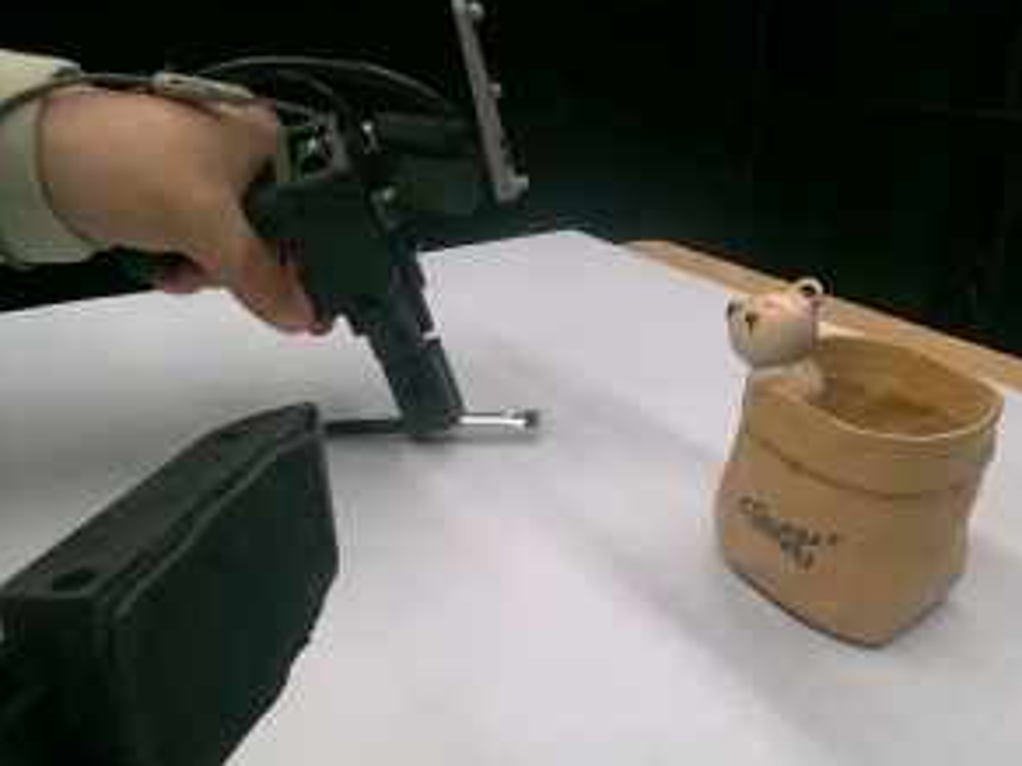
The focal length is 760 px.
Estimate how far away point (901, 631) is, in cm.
24.4
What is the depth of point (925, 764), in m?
0.203
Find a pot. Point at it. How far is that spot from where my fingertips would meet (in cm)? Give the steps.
Where the fingertips would meet: pixel (685, 421), depth ≈ 11.2 cm
Pot: pixel (855, 498), depth ≈ 22.2 cm
Forward = object depth - fingertip depth = 22.2 - 11.2 = 11.0 cm
Right of the fingertips ≈ 5.8 cm
Down from the fingertips ≈ 2.9 cm
Total distance = √(forward² + right² + down²) = √(11.0² + 5.8² + 2.9²) = 12.8 cm
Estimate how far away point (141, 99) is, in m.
0.272
